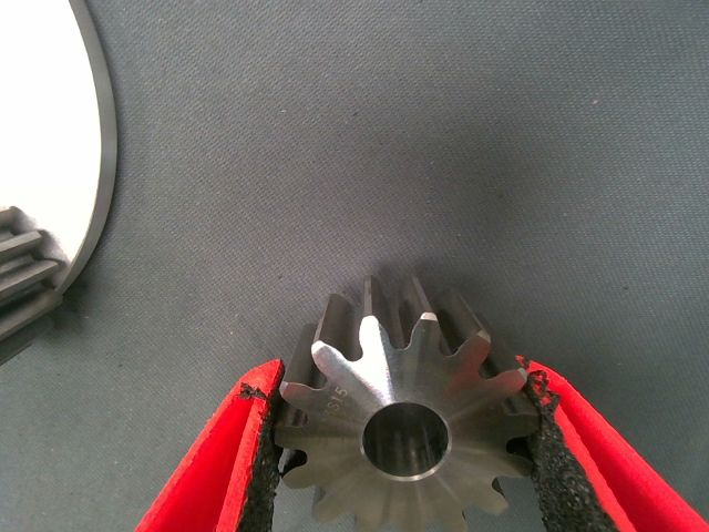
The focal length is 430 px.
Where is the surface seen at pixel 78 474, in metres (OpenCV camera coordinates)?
(-0.086, 0.065, 0.127)

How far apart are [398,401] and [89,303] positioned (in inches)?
3.47

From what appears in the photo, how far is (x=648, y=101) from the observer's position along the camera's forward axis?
0.098 meters

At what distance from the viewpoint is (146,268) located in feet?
0.359

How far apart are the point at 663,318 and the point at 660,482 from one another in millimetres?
66

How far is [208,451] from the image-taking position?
0.216 ft

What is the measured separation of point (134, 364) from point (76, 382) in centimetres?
1.8

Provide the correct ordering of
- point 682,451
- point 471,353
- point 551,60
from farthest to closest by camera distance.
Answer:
point 682,451, point 551,60, point 471,353

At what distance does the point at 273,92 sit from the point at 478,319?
6.8 cm

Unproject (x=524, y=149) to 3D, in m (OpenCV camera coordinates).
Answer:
(0.039, -0.027, 0.102)

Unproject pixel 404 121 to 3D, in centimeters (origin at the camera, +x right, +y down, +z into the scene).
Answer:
(1.0, -3.3, 10.0)

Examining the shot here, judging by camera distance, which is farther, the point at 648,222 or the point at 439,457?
the point at 648,222

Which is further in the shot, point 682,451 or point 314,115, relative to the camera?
point 682,451

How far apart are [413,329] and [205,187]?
0.063 m

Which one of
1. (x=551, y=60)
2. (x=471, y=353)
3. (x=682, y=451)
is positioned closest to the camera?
(x=471, y=353)

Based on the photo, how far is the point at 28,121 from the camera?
0.308ft

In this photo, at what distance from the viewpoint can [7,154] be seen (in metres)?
0.096

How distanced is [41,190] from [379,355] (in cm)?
8.8

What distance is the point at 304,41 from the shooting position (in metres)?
0.095

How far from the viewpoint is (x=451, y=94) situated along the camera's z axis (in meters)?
0.098

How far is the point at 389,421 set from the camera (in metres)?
0.081

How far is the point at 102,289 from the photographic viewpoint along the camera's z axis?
111 mm

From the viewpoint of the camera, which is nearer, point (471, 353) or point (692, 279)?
point (471, 353)
